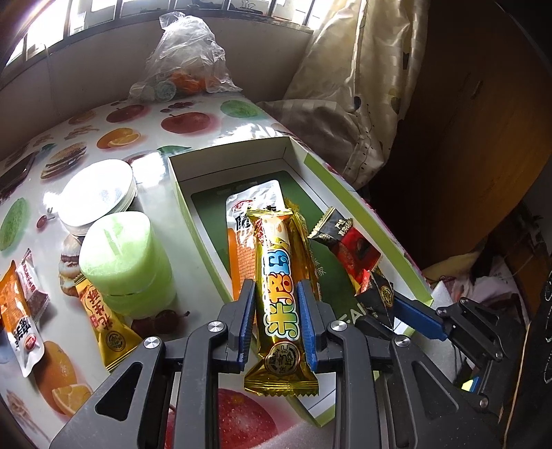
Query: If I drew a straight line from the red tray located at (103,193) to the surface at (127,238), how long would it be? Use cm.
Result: not in this picture
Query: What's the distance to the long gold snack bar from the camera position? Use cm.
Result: roughly 10.8 centimetres
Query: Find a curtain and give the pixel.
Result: (362,86)
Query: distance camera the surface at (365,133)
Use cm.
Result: roughly 50.7 centimetres
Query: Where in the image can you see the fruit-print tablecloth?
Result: (186,121)
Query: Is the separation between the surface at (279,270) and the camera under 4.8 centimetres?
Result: nope
